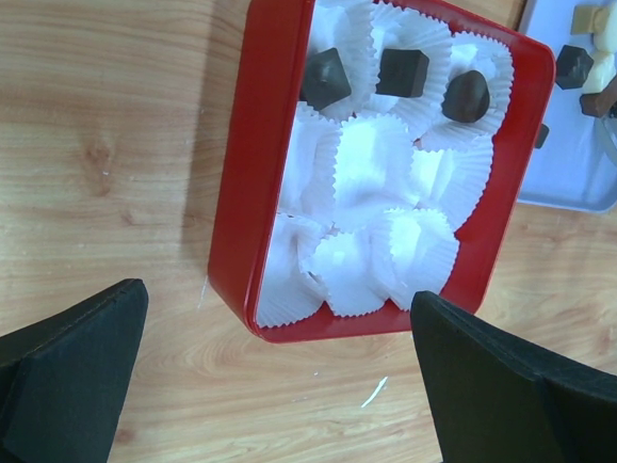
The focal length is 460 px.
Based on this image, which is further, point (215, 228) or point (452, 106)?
point (452, 106)

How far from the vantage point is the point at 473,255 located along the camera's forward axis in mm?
335

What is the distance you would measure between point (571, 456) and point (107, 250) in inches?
8.77

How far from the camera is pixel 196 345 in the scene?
28.4cm

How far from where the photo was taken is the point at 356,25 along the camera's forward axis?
24.5cm

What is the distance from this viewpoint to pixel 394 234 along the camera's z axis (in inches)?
12.45

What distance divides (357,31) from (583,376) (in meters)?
0.212

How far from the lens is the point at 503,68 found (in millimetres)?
312

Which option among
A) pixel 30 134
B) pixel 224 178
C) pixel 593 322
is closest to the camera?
pixel 30 134

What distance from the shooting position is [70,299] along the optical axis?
234 millimetres

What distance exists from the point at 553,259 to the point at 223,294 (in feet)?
1.197

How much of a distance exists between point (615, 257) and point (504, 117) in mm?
334

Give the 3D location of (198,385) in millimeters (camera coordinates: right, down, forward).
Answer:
(-72, 101, 295)

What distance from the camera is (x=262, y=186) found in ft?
0.713

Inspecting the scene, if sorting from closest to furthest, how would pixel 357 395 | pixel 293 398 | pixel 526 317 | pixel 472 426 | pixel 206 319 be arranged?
pixel 472 426 → pixel 206 319 → pixel 293 398 → pixel 357 395 → pixel 526 317

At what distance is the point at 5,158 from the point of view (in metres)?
0.199

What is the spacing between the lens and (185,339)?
0.916ft

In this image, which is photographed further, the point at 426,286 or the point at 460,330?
the point at 426,286

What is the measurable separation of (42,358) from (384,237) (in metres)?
0.242

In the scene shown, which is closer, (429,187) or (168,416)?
(168,416)

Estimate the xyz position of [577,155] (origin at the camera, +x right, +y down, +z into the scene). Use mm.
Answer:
(243, -69, 433)

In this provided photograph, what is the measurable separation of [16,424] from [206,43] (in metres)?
0.203

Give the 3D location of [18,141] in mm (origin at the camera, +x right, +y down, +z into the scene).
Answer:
(-132, -41, 199)
